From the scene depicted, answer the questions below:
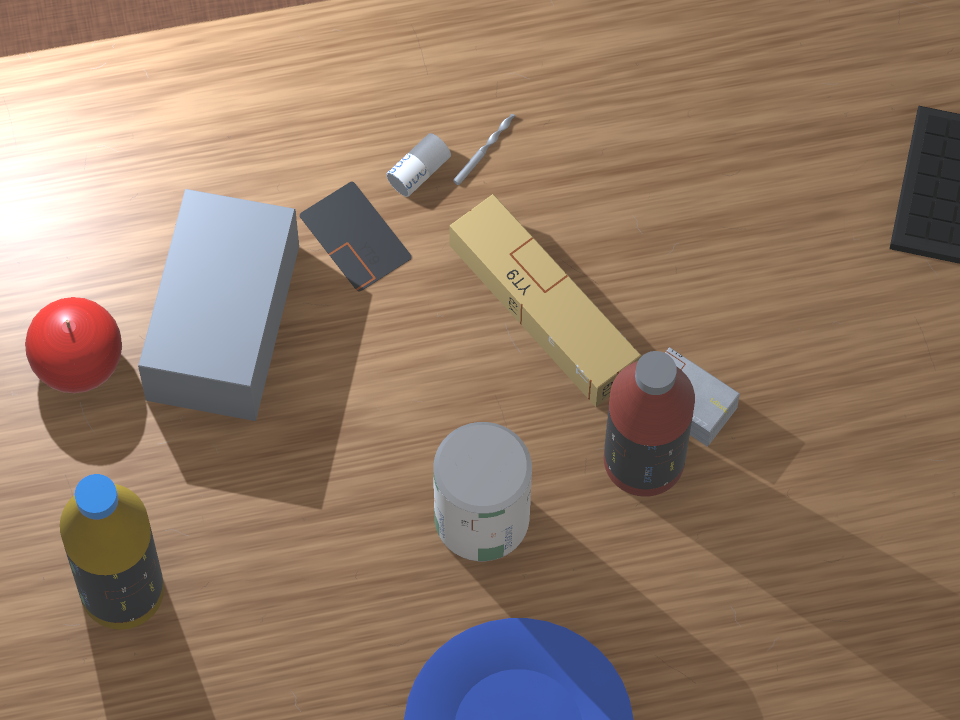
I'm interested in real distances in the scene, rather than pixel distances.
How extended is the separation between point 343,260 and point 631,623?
383mm

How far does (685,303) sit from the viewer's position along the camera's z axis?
2619 mm

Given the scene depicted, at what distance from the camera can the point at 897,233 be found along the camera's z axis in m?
2.630

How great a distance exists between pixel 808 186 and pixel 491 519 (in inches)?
16.86

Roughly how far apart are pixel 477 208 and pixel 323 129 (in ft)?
0.527

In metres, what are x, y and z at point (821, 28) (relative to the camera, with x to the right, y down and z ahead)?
(0.285, -0.277, 2.724)

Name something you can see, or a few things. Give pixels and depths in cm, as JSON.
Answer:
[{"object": "box", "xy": [542, 298], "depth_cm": 257.8}, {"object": "bottle", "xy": [112, 553], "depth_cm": 237.1}]

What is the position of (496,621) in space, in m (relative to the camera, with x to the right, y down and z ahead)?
(0.013, 0.200, 2.493)

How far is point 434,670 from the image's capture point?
8.129ft

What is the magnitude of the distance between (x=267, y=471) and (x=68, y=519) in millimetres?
229

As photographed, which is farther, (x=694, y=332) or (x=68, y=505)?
(x=694, y=332)

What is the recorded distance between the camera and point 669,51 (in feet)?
8.904

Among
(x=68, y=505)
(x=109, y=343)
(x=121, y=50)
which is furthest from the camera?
(x=121, y=50)

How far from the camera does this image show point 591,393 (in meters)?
2.568

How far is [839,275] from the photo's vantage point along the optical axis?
2.630 m

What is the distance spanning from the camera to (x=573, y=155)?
267.4 cm

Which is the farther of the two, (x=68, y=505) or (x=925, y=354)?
(x=925, y=354)

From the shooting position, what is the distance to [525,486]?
2438 millimetres
